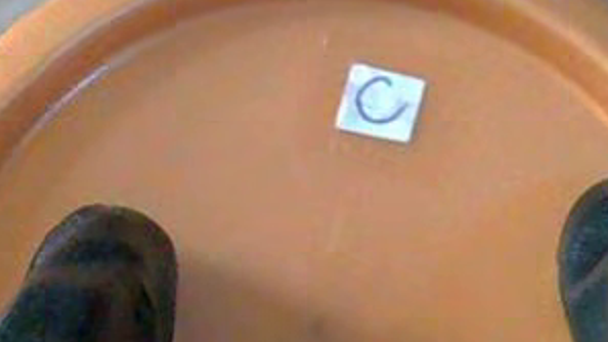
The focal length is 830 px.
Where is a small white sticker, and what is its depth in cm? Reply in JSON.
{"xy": [383, 103], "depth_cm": 12.4}
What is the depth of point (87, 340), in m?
0.070
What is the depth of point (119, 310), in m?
0.080
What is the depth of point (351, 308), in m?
0.114
